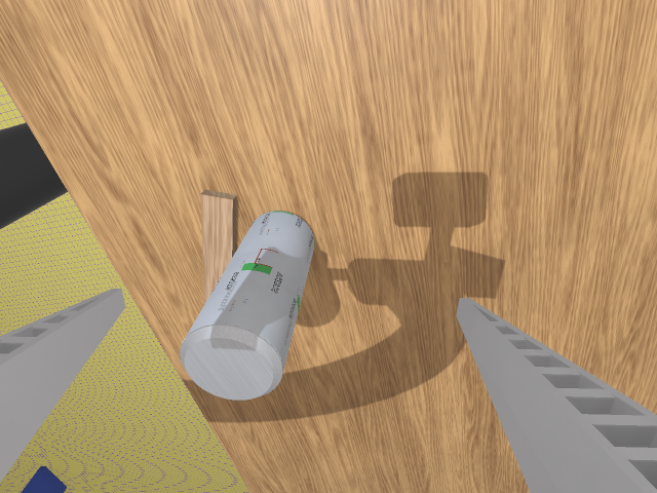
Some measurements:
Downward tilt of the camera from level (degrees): 59
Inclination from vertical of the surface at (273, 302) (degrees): 0
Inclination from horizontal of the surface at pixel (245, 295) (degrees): 90
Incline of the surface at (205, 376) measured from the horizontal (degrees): 0
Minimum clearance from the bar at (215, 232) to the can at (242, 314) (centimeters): 1.2
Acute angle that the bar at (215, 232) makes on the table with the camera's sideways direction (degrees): 82
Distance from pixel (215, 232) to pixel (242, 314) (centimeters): 12.7
